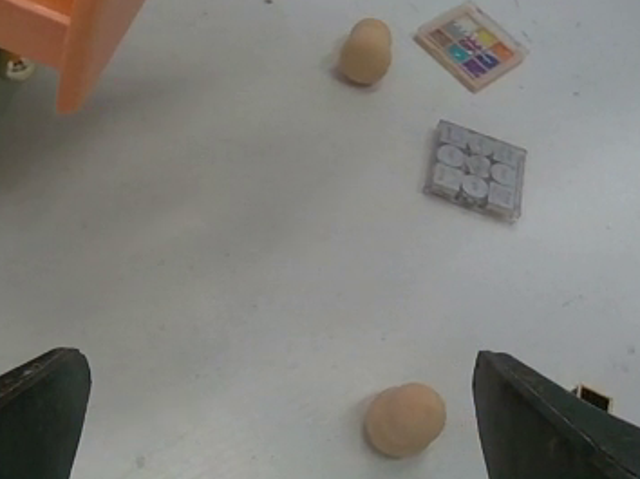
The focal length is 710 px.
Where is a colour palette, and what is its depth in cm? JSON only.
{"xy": [467, 40], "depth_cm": 59.0}
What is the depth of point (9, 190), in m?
0.431
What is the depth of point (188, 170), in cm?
46.8
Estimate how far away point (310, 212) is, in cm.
47.4
